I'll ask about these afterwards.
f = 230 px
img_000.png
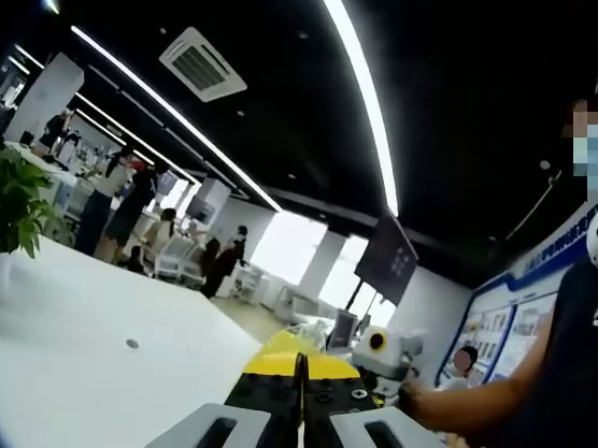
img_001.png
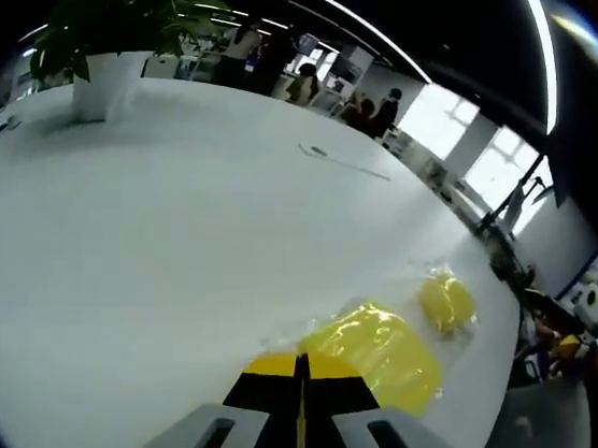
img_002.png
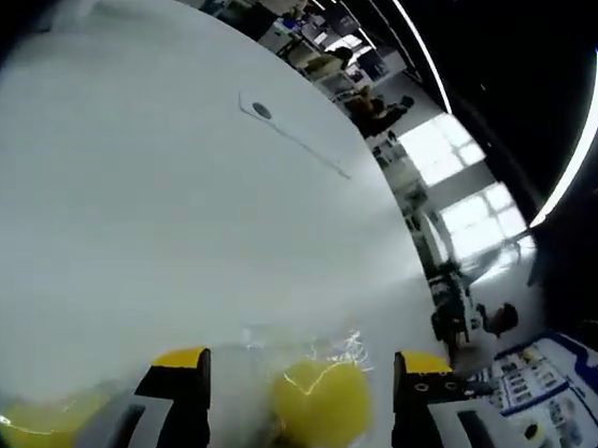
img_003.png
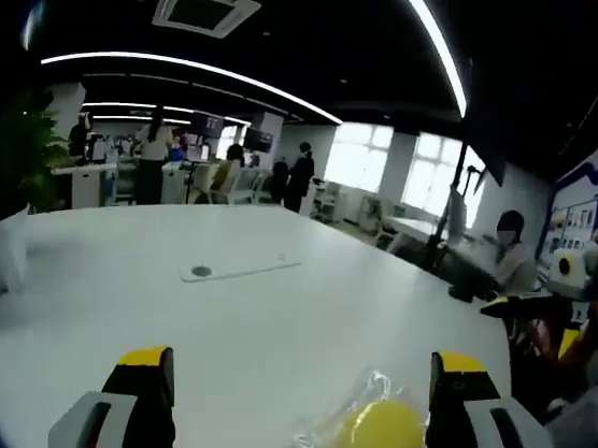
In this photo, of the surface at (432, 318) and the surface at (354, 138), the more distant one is the surface at (354, 138).
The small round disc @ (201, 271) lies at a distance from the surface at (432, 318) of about 0.51 m.
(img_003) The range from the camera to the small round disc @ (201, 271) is 0.42 m.
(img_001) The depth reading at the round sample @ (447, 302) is 0.20 m.
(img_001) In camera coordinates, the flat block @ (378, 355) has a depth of 0.11 m.
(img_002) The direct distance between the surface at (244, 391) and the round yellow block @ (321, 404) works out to 0.05 m.
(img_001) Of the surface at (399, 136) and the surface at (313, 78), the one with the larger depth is the surface at (399, 136).
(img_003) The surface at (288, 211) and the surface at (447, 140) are 4.49 m apart.
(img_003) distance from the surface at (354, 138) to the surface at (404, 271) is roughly 5.35 m
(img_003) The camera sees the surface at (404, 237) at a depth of 2.16 m.
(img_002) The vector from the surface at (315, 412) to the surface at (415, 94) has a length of 6.67 m.
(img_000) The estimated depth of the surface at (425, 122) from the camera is 1.66 m.
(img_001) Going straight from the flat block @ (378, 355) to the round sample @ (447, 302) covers 0.15 m.
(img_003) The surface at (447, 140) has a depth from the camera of 3.85 m.
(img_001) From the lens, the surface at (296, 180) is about 0.33 m away.
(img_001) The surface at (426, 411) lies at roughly 0.13 m from the camera.
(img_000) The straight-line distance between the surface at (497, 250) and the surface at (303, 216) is 4.71 m.
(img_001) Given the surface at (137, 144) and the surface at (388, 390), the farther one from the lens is the surface at (137, 144).
